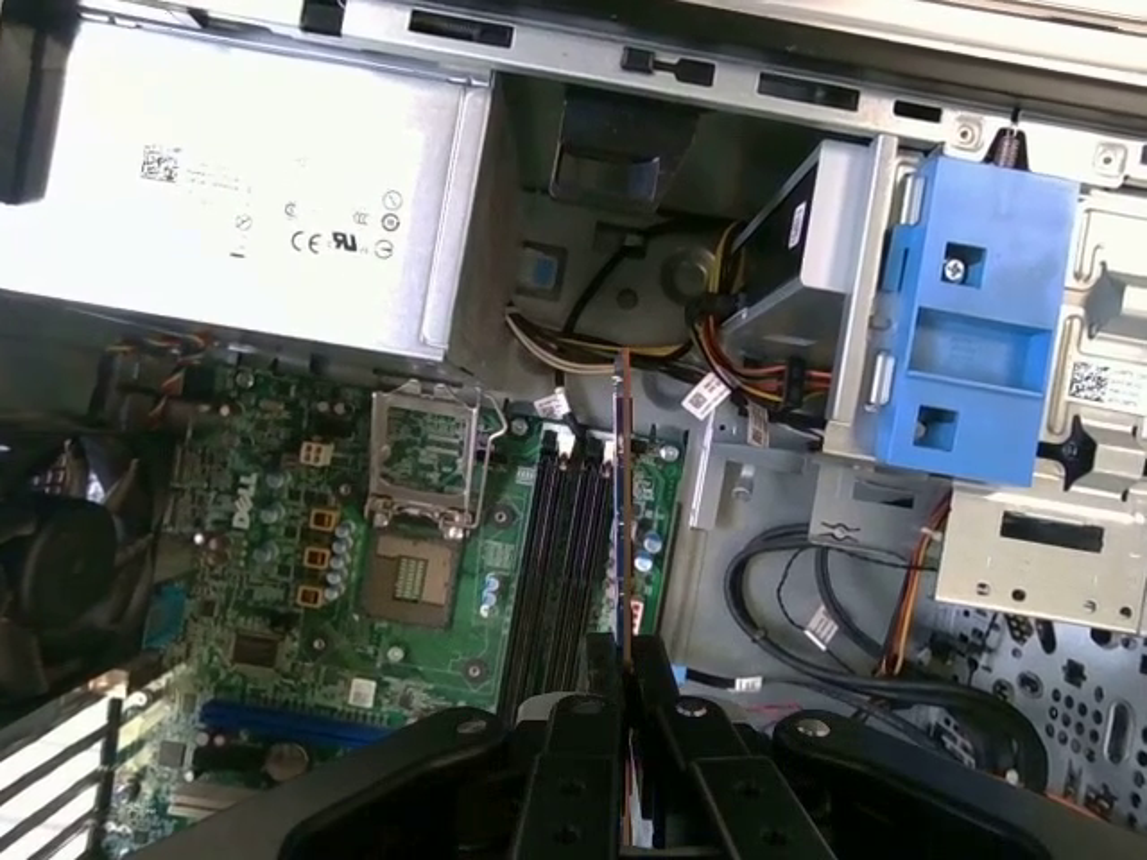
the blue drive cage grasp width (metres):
0.042
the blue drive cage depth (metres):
0.187
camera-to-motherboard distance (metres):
0.335
